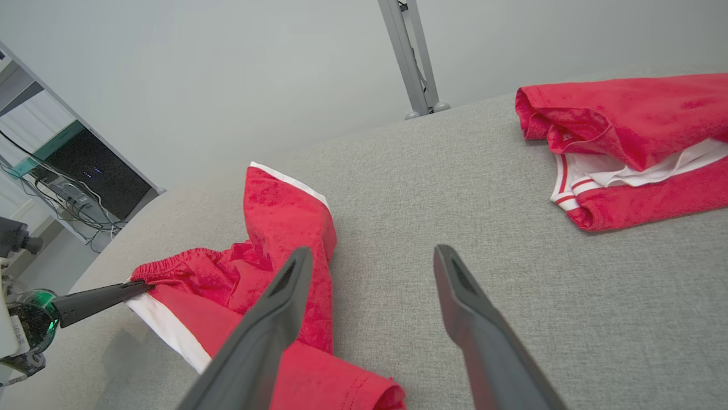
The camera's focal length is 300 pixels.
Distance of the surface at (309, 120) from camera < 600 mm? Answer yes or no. no
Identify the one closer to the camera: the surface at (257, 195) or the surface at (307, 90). The nearer one is the surface at (257, 195).
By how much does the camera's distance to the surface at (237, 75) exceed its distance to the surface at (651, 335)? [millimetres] Something like 571 mm.
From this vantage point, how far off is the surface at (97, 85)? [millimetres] 805 mm or so.
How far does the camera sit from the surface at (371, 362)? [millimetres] The camera is 215 mm from the surface at (371, 362).
